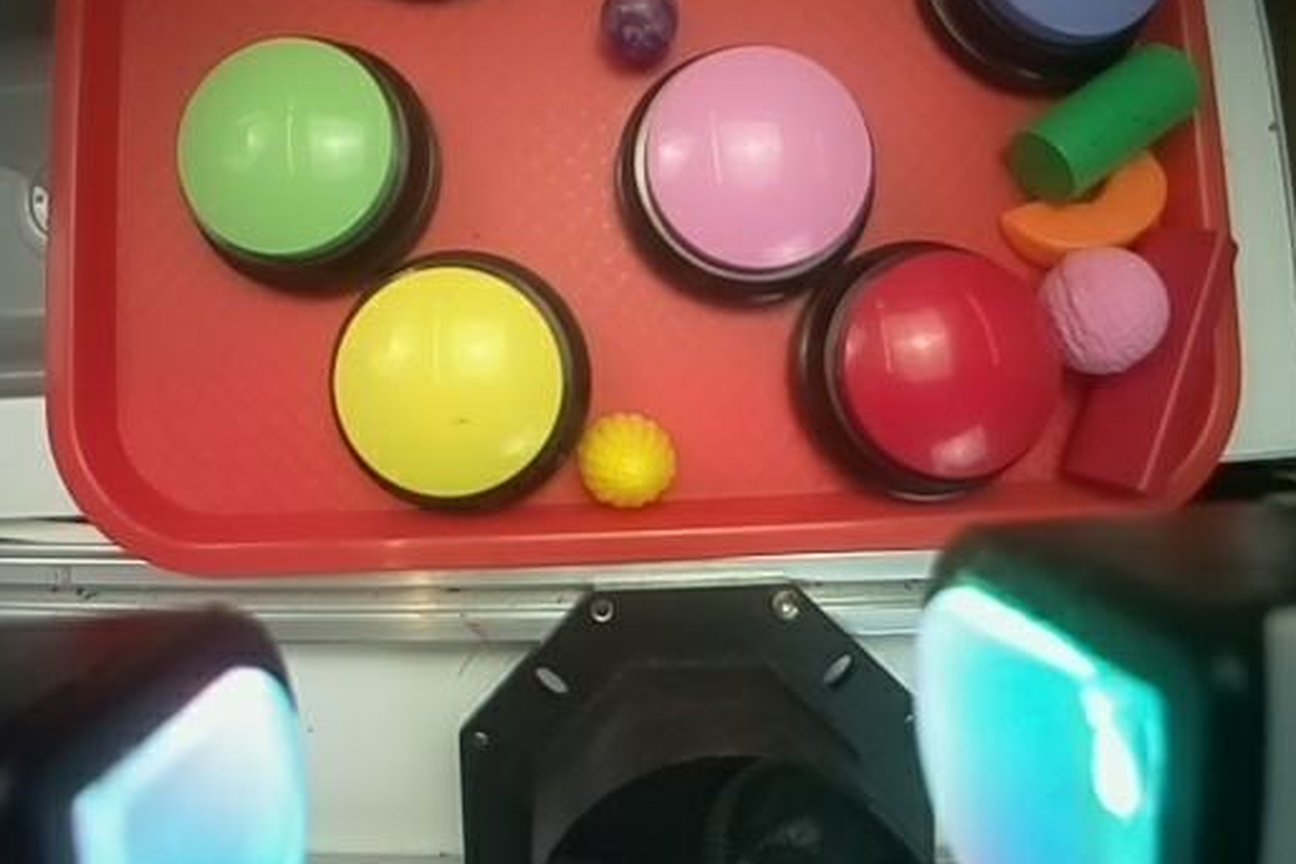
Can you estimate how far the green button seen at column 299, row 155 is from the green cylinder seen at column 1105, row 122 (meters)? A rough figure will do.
0.26 meters.
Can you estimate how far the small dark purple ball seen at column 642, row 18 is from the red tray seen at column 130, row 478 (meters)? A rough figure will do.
0.23 meters.
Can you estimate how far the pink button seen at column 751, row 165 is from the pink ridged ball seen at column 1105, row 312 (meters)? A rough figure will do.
0.12 meters.
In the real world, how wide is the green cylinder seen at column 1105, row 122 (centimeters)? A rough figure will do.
3 centimeters.
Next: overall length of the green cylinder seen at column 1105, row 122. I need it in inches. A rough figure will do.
3 inches.
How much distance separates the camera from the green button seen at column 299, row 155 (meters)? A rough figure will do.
0.25 meters.
